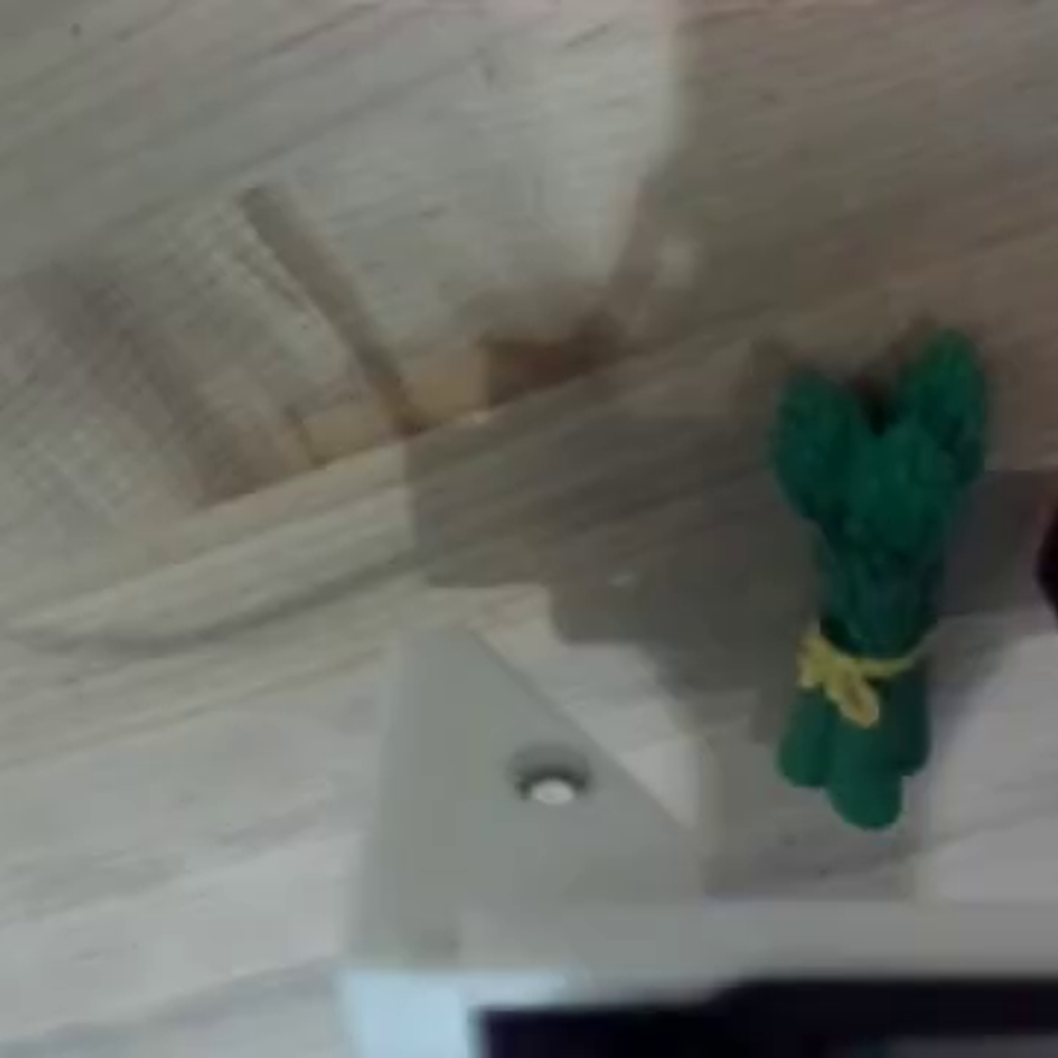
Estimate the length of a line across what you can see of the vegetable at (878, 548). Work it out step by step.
Actual size ≈ 8.3 cm
Edges: (878, 371), (878, 827)
Apparent size = 827 - 371 = 456 px
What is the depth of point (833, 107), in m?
0.16
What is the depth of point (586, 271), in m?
0.17
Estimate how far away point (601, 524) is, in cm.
19.7
